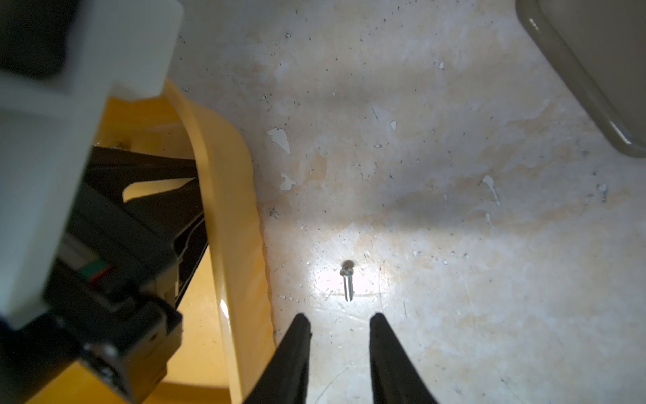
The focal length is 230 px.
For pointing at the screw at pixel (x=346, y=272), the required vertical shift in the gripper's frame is down.
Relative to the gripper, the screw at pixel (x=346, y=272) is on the right.
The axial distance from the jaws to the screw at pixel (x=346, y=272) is 60 mm.
